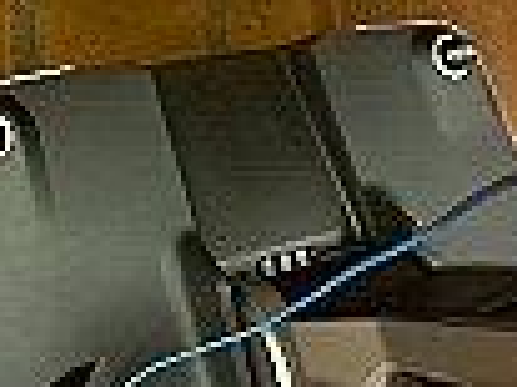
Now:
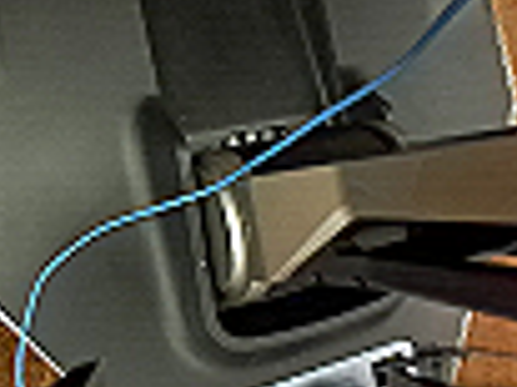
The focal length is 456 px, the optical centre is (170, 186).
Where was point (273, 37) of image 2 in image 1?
[289, 160]
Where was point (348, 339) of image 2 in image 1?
out of view
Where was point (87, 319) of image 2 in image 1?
out of view
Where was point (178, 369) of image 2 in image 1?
out of view
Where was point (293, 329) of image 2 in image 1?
out of view
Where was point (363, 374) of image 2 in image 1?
out of view
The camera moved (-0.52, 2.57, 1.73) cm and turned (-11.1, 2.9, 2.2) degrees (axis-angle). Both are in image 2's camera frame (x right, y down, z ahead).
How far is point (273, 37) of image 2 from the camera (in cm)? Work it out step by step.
Same point in image 1: (289, 160)
Lens distortion: small
Corrected for the turn = (289, 160) rotated by (11.1, -2.9, -2.2) degrees = (265, 66)
Disparity in y = 66 - 37 = 29 px
Pixels from centre = 66 - 186 = -120 px
Depth = (focal length * move down - pixels from centre * move ahead) / disparity = (456 * 2.57 - (-120) * 1.73) / 29 = (1171.92 - (-207.6)) / 29 = 1379.52 / 29 = 47.6 cm
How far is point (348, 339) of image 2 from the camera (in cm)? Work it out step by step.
Same point in image 1: out of view, so can't triangulate
Estimated depth ≈ 44.0 cm
